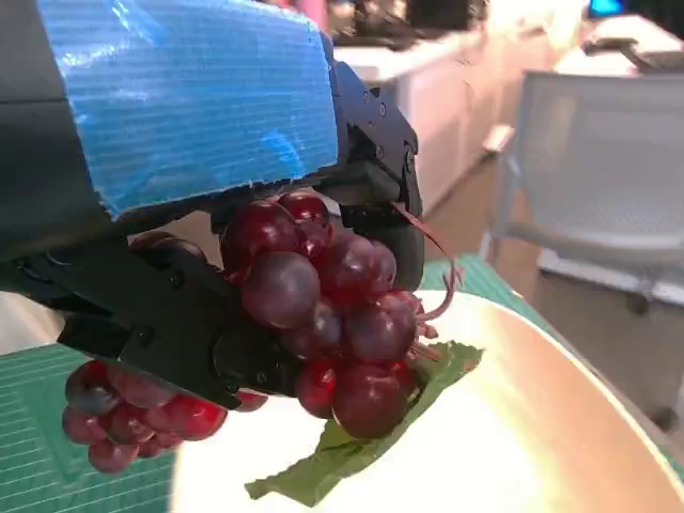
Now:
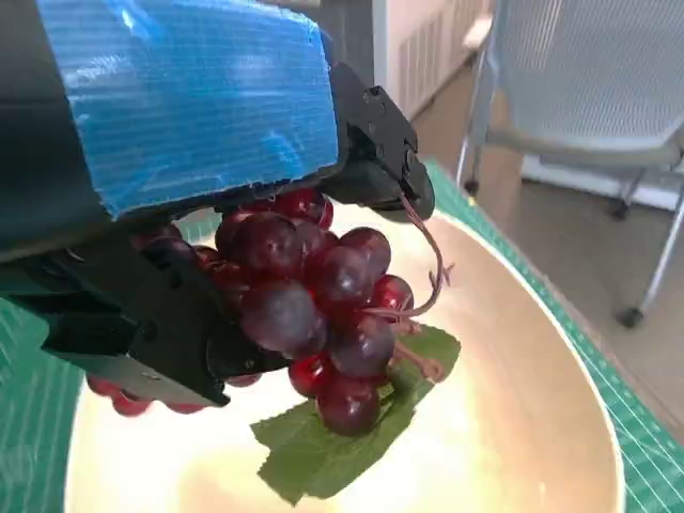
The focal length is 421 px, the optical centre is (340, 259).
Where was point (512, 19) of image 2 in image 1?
[529, 128]
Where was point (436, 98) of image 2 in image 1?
[453, 192]
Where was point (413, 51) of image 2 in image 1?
[432, 150]
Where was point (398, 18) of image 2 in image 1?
[419, 122]
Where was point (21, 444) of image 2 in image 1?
out of view
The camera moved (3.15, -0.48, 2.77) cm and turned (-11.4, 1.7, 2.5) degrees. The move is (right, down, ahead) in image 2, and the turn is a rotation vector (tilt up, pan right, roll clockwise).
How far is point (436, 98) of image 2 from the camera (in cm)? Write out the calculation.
Same point in image 1: (453, 192)
Lens distortion: small
With the camera's turn undone = (453, 192) rotated by (11.4, -1.7, -2.5) degrees = (440, 98)
Shift in x = 440 - 436 = 4 px, too small to triangulate
Depth by eye: about 219.6 cm
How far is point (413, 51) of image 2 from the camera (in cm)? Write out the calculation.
Same point in image 1: (432, 150)
Lens distortion: small
With the camera's turn undone = (432, 150) rotated by (11.4, -1.7, -2.5) degrees = (418, 51)
Shift in x = 418 - 413 = 5 px, too small to triangulate
Depth by eye: about 180.4 cm
